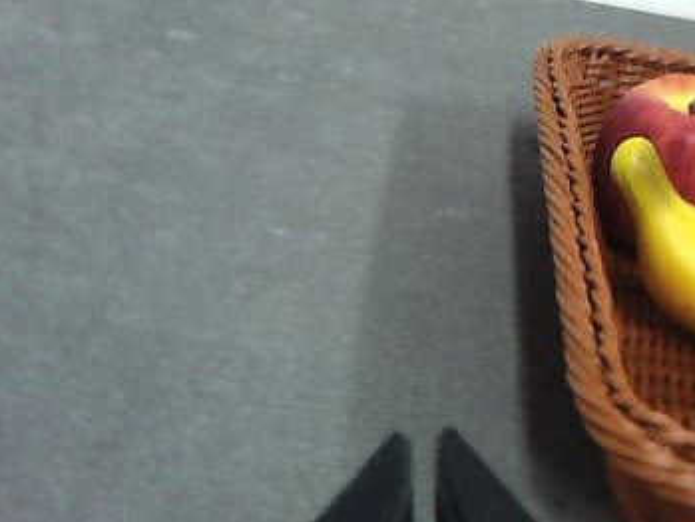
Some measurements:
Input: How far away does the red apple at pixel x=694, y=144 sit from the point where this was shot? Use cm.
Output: About 32.7 centimeters from the camera.
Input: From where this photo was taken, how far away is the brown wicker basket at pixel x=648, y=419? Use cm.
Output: Close to 21.1 centimeters.
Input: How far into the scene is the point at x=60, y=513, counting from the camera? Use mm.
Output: That's 248 millimeters.
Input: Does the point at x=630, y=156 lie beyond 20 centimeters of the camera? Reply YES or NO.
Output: YES
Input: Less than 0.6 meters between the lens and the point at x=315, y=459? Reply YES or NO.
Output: YES
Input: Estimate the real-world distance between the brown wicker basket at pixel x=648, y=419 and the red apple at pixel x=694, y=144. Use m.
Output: Somewhere around 0.153 meters.
